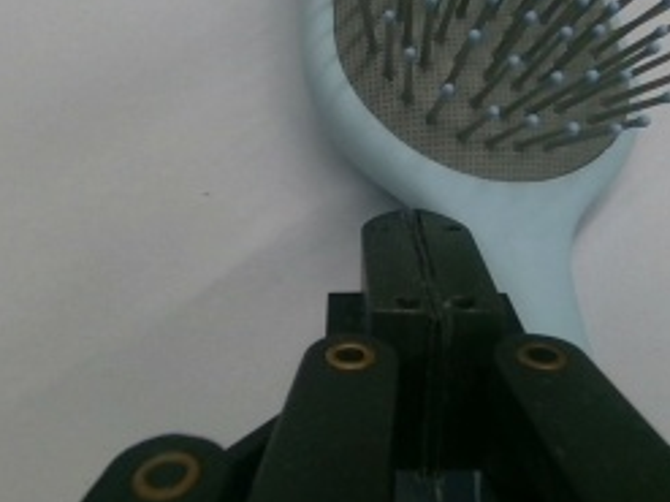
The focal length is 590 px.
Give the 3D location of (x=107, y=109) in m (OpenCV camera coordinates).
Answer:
(-0.050, -0.031, 0.129)

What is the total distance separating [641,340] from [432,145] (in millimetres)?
58

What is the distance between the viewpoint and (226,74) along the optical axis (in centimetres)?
13.3

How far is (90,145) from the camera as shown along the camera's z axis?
0.13m

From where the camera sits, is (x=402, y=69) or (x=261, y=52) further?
(x=261, y=52)

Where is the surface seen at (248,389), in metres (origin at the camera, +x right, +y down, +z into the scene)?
(-0.016, 0.025, 0.109)

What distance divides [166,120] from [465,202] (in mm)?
68

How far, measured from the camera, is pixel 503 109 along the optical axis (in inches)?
4.02

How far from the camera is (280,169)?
0.12 meters

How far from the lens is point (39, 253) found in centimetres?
11.7

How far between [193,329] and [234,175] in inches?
1.31

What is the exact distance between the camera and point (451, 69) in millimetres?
104

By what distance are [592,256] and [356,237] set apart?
49 millimetres

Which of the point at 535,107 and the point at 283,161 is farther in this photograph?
the point at 283,161

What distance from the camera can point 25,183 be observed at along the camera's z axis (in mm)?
122

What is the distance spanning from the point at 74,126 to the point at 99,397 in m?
0.06

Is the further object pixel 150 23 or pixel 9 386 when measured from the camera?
pixel 150 23

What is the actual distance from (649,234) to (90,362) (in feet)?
0.38

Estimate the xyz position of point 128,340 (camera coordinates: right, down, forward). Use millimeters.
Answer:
(-39, 17, 112)

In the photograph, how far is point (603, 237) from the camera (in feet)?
0.40

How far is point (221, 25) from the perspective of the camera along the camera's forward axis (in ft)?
0.45
